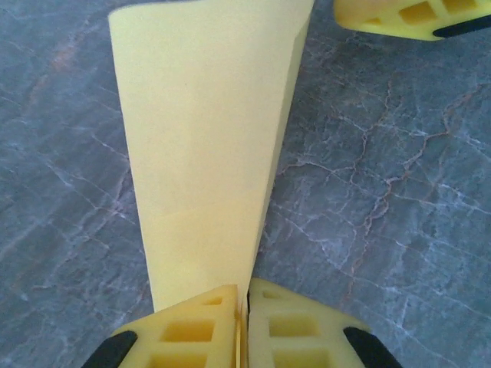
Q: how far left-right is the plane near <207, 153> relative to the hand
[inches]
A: left 0.6 inches
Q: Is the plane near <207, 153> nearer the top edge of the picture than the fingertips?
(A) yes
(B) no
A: A
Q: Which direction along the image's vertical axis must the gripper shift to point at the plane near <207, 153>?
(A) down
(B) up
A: B
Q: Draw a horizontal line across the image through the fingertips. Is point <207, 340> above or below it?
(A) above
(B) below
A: B
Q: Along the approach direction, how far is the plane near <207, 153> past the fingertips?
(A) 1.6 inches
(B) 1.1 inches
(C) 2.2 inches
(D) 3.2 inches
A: A
